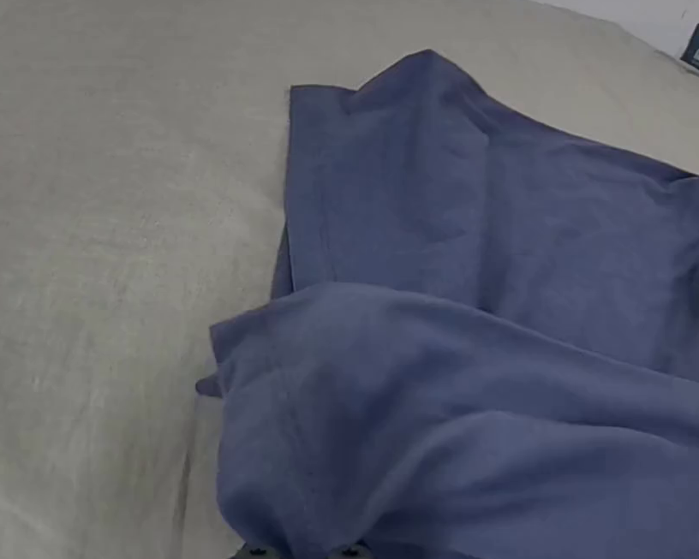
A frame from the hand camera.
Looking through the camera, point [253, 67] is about 35.9 cm away.
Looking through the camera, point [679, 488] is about 18.7 cm away.
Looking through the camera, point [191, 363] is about 19.5 cm away.
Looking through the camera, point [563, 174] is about 35.3 cm away.
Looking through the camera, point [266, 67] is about 36.3 cm away.
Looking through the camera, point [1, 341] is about 17.7 cm away.
